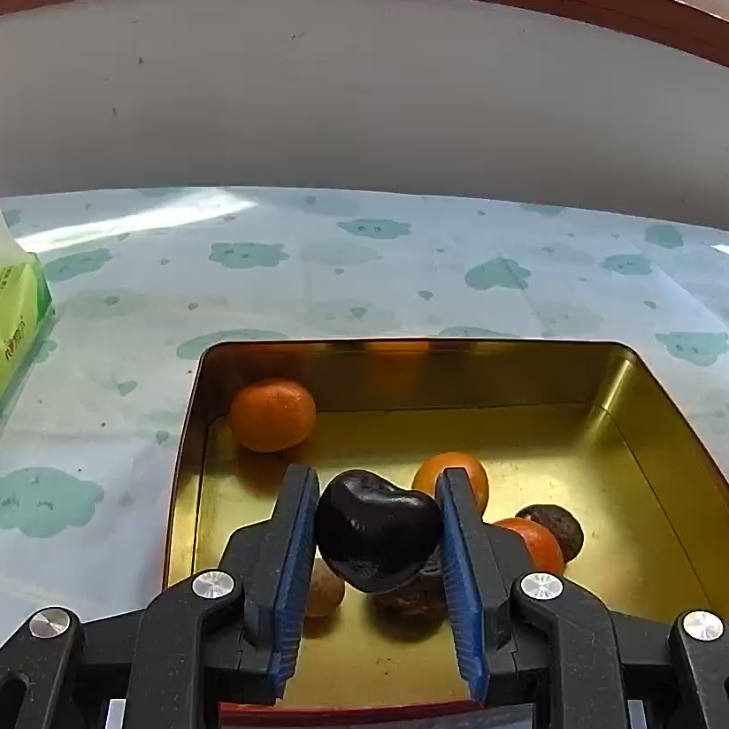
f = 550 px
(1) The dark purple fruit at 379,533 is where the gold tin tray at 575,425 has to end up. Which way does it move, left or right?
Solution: left
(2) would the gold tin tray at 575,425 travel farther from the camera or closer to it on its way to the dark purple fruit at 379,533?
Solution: closer
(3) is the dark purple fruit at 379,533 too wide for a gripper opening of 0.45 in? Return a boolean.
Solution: True
